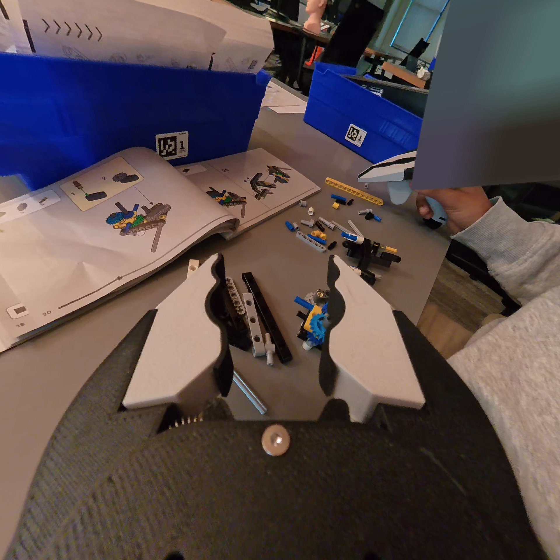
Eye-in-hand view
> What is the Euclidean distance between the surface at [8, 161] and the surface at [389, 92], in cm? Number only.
57.8
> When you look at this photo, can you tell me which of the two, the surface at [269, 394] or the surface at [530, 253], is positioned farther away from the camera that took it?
surface at [530, 253]
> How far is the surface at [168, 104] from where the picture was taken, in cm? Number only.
22.9
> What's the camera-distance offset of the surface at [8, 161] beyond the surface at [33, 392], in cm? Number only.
4.5
